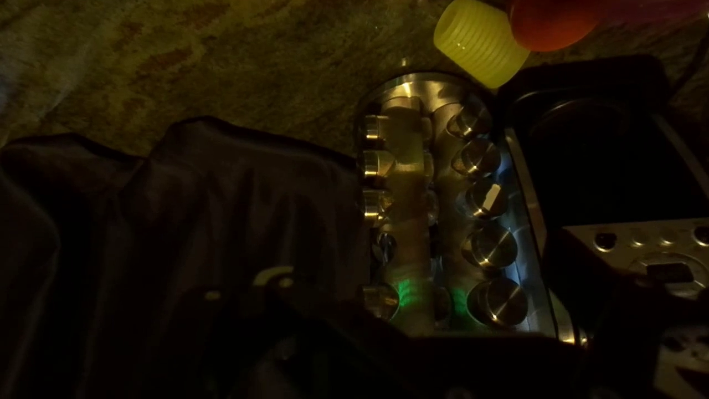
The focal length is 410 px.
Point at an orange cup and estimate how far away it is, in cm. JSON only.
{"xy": [548, 21], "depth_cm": 35.5}
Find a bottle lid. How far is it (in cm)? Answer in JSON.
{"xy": [501, 302], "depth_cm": 37.3}
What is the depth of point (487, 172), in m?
0.46
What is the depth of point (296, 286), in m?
0.11
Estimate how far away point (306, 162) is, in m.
0.65
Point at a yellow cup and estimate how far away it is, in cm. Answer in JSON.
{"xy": [479, 42], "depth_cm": 41.9}
